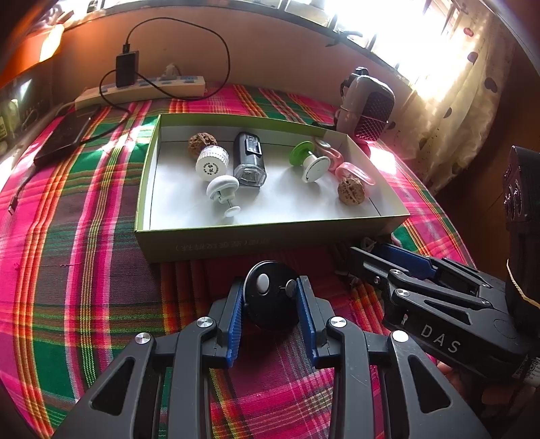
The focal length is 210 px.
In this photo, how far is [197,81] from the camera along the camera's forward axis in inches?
11.50

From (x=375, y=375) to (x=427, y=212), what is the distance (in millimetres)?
296

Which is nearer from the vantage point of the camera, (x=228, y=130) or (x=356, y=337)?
(x=356, y=337)

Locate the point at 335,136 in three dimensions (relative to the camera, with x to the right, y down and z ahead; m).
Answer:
(0.090, -0.127, 0.256)

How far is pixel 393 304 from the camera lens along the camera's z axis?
0.08 m

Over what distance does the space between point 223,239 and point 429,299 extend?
11.5 centimetres

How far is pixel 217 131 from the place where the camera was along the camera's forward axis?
20.5cm

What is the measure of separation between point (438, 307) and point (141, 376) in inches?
4.77

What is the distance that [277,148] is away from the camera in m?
0.24

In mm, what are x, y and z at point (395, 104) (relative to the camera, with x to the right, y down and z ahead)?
(450, -445, 546)

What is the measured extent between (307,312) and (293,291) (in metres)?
0.03

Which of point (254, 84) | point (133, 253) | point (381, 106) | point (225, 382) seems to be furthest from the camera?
point (254, 84)

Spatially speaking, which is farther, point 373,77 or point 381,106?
point 373,77

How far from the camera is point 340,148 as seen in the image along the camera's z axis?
27.3cm

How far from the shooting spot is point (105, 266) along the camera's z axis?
10.6cm

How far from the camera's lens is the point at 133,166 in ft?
0.53

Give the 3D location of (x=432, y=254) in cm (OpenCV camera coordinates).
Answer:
(22.0, 3.4, 21.9)

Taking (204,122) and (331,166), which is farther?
(331,166)

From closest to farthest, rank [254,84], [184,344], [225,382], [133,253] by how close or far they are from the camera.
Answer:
[184,344], [225,382], [133,253], [254,84]

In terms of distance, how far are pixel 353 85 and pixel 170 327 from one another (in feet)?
1.28

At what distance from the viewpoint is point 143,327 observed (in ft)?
0.31

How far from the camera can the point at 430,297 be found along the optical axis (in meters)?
0.08

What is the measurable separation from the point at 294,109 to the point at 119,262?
1.342 ft
